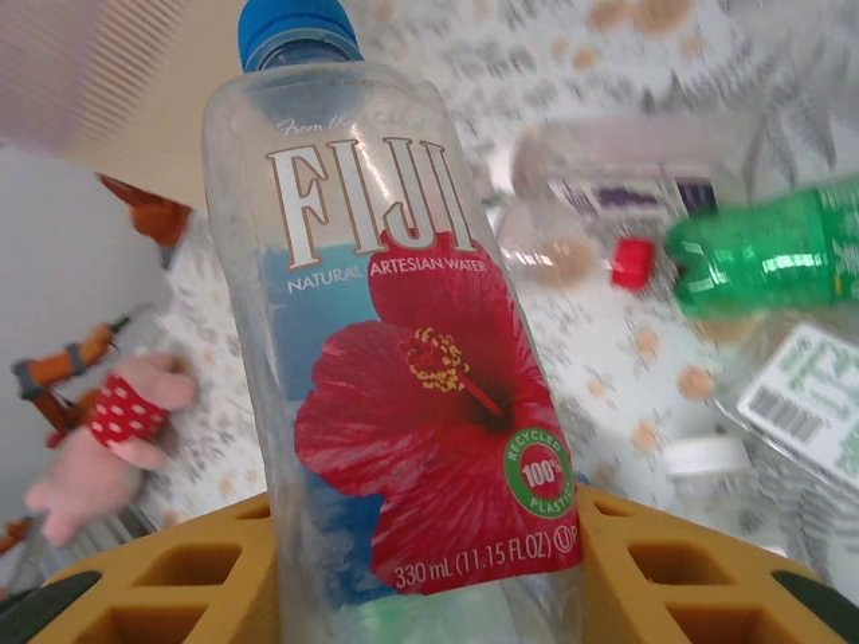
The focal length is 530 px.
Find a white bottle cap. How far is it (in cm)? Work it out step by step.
Position in the image: (708, 455)
Edge pixels: (663, 459), (747, 451)
Apparent span = sqrt((747 - 663)^2 + (459 - 451)^2) = 84 px
True span ≈ 4.0 cm
Distance from the camera = focal length * true span / apparent span = 530 * 4.0 / 84 = 25.2 cm
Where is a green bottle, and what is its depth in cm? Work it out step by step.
Position in the image: (785, 251)
Edge pixels: (760, 205), (779, 306)
Apparent span = sqrt((779 - 760)^2 + (306 - 205)^2) = 103 px
True span ≈ 5.1 cm
Distance from the camera = focal length * true span / apparent span = 530 * 5.1 / 103 = 26.2 cm
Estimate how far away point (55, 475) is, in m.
0.523
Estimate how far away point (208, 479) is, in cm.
51.9
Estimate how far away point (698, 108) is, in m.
0.341
